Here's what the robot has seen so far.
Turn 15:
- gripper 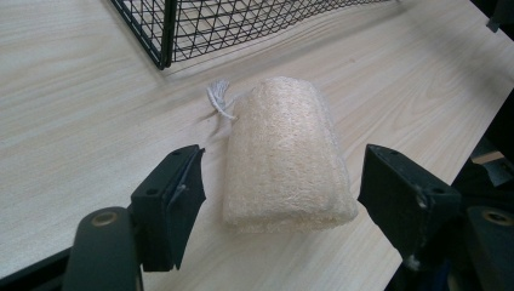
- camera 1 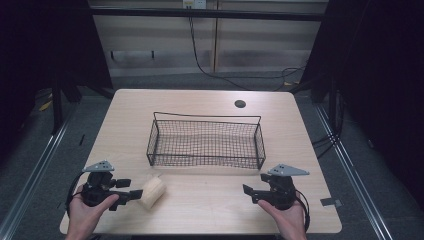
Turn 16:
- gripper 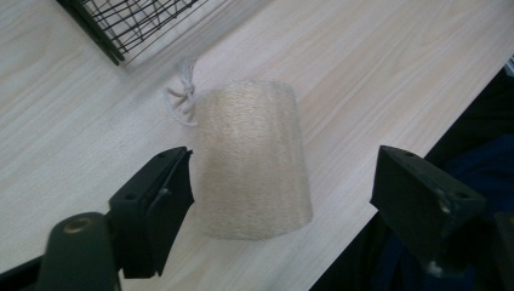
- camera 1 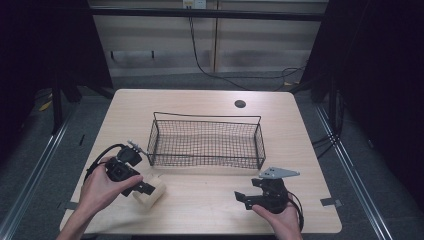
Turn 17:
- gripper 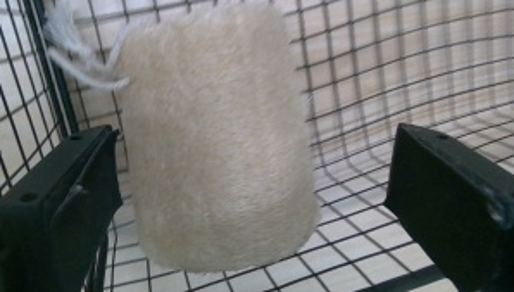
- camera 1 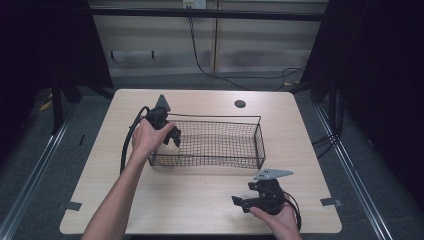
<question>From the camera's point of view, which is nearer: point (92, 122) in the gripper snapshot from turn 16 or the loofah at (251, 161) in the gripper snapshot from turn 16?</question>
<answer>the loofah at (251, 161) in the gripper snapshot from turn 16</answer>
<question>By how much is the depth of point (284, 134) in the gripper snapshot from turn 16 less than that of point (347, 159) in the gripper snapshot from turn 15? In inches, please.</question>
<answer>3.0 in</answer>
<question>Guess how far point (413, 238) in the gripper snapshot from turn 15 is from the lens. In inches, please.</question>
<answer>around 2.8 in</answer>
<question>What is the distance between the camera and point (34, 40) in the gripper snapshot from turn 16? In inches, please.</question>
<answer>around 6.4 in</answer>
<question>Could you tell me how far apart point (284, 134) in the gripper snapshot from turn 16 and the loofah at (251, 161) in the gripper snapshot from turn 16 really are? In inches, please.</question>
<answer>around 0.9 in</answer>
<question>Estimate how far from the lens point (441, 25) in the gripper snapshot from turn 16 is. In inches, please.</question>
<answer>around 9.1 in</answer>
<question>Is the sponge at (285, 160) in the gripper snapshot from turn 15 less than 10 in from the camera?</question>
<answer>yes</answer>
